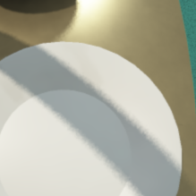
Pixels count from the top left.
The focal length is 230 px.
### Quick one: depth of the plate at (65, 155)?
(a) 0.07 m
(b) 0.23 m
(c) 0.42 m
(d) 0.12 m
(b) 0.23 m

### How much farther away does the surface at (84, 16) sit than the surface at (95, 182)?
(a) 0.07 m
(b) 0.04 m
(a) 0.07 m

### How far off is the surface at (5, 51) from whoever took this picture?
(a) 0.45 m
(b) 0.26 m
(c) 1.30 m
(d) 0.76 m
(b) 0.26 m

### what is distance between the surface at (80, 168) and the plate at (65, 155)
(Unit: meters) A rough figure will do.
0.02 m

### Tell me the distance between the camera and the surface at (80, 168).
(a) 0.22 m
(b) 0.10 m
(a) 0.22 m

